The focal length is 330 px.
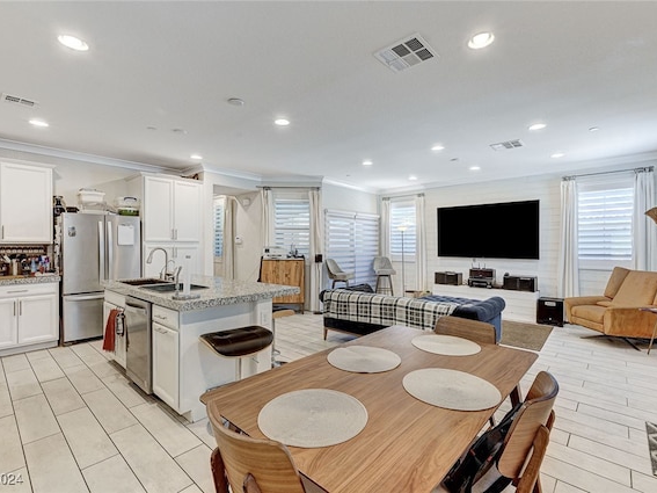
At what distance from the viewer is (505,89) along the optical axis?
284cm

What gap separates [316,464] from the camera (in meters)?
0.89

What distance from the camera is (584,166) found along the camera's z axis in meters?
5.50

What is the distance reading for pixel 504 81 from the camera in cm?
270

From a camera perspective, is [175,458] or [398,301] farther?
[398,301]

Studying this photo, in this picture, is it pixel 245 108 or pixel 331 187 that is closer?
pixel 245 108

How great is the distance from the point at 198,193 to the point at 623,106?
5.52 metres

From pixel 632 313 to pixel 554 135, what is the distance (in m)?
2.42

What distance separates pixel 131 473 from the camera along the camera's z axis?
6.38 feet

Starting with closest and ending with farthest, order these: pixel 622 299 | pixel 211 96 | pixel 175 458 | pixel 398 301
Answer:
pixel 175 458
pixel 211 96
pixel 398 301
pixel 622 299

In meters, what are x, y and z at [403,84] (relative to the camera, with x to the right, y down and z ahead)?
(0.62, -1.34, 2.75)

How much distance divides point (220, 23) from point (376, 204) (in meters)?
6.59

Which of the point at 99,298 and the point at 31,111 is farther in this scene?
the point at 99,298

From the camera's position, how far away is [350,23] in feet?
6.56

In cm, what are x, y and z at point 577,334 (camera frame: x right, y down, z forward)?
(370, 131, 495)

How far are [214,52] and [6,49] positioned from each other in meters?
1.40

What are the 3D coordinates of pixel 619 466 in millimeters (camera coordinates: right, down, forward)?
(1770, 1340, 2031)

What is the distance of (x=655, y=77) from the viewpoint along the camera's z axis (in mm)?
2626

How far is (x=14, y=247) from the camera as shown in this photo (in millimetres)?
4352

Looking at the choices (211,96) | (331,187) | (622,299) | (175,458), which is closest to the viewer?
(175,458)

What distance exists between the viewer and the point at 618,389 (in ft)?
10.2

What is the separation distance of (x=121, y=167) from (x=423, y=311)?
507cm

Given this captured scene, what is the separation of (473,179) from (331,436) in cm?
663
